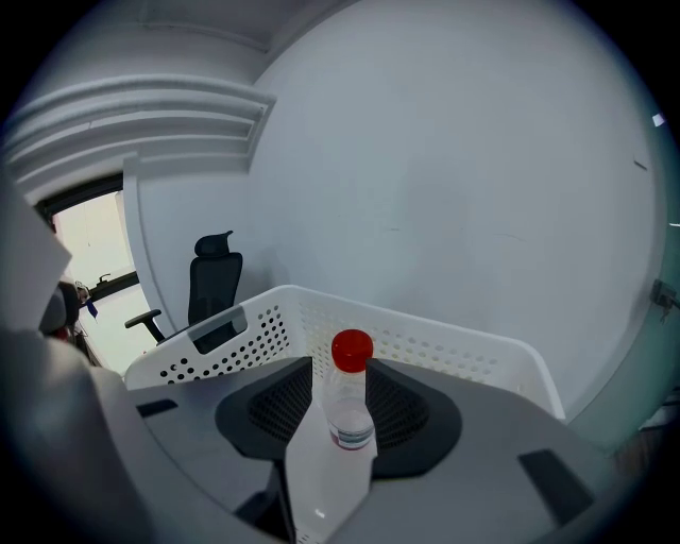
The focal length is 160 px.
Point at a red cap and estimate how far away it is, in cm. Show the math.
Position in the image: (353, 346)
Opposite edges: (352, 329), (352, 372)
Span in the image = 372 - 329 = 43 px
True span: about 3.3 cm
Distance = focal length * true span / span in the image = 160 * 3.3 / 43 = 12.3 cm
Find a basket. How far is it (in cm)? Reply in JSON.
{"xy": [289, 320], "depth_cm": 27.3}
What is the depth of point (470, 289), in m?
0.502
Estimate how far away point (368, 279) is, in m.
0.774
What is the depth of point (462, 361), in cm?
14.0
